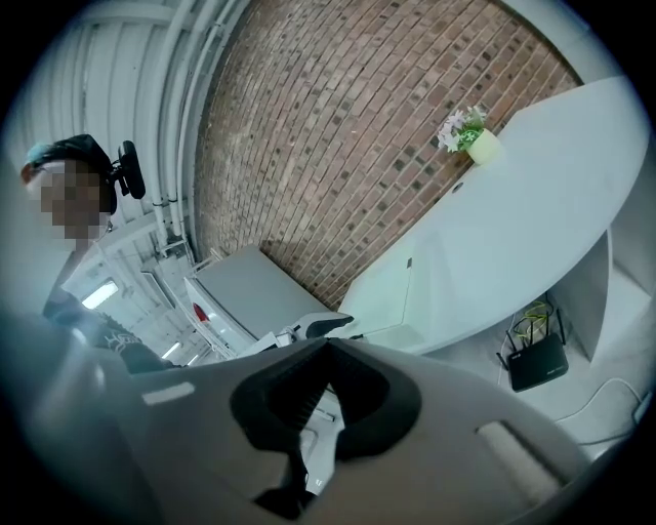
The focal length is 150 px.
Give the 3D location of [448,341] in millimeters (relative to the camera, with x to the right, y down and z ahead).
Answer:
(183, 121, 179)

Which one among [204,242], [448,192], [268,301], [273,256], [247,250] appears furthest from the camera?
[204,242]

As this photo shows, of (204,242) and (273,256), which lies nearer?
(273,256)

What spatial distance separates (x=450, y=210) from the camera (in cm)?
41.4

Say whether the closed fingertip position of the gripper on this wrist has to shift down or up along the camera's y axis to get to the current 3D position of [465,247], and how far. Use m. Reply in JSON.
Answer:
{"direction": "up", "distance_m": 0.082}

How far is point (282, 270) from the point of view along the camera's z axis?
1139 millimetres

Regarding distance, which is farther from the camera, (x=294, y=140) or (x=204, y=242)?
(x=204, y=242)

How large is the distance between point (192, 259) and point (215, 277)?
5.536 feet

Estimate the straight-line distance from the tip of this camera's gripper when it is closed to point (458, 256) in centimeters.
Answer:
33.6

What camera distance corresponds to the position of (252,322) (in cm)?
79.4

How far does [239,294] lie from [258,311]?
6.12 inches

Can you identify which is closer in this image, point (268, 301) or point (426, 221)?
point (426, 221)

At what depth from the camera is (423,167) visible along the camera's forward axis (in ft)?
1.756

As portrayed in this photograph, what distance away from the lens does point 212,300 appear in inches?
29.08

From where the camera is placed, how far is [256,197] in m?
0.985

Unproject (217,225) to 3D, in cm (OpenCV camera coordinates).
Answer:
(-110.0, -36.7, 135.8)

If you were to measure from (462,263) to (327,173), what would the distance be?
2.318ft

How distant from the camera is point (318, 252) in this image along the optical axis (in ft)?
3.300

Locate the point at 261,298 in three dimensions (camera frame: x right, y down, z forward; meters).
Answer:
(-0.405, 0.238, 0.916)

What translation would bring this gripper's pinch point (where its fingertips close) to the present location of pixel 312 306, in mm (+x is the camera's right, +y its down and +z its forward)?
(-95, 270, 975)

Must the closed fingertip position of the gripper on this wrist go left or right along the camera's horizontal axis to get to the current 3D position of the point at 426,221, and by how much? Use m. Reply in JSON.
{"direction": "right", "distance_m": 0.411}

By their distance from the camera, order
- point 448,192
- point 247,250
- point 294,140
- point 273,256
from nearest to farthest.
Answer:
point 448,192 → point 294,140 → point 247,250 → point 273,256

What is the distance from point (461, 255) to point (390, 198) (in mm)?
493

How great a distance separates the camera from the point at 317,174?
74.7 cm

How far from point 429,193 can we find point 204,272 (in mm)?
1284

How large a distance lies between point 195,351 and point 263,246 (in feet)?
16.782

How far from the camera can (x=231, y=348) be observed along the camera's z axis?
1.041 m
